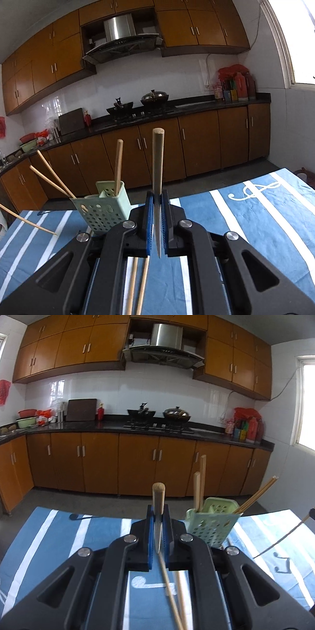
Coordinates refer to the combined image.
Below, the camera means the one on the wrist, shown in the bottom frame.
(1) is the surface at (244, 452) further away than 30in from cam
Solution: yes
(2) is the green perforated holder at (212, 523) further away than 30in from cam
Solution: no
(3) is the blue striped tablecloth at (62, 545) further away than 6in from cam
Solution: yes
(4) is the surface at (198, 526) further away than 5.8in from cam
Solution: yes
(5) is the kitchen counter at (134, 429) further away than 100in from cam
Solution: no
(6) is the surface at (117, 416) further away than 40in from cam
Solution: yes
